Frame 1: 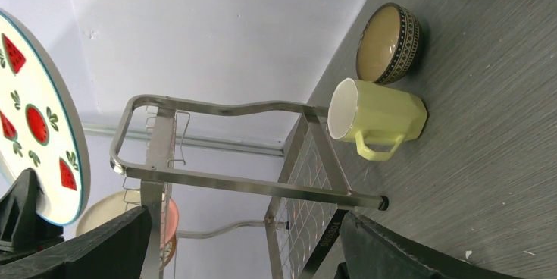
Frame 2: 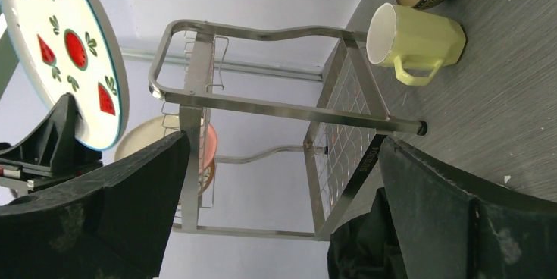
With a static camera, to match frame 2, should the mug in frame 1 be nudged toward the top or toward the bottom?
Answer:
toward the top
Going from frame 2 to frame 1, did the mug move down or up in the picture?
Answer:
down
